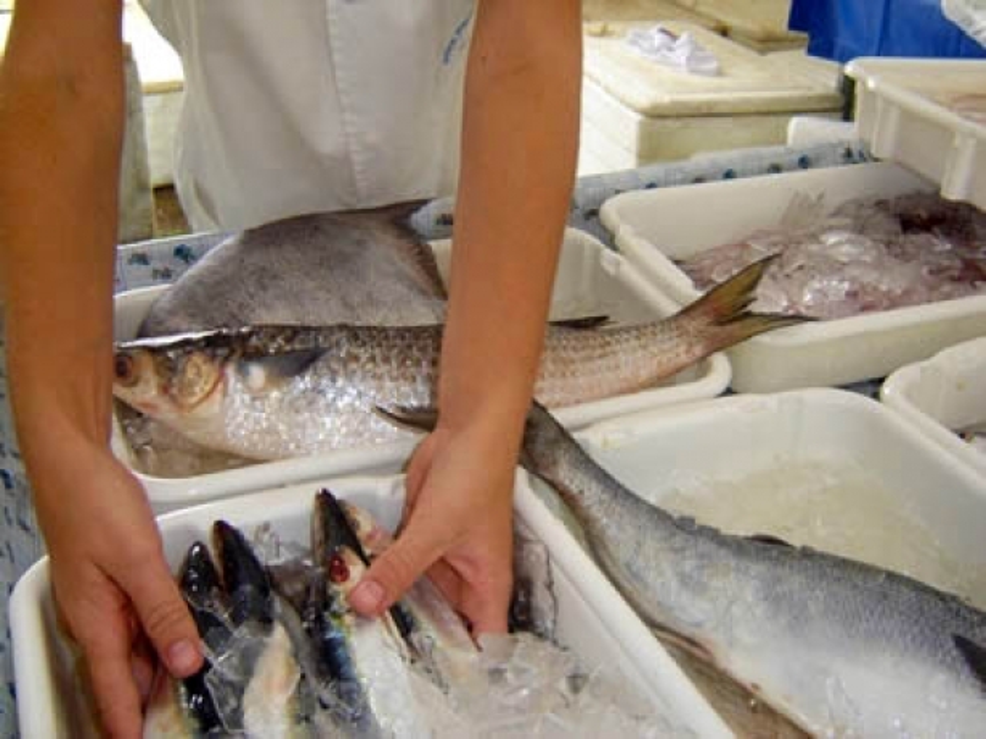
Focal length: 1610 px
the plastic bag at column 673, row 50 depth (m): 2.323
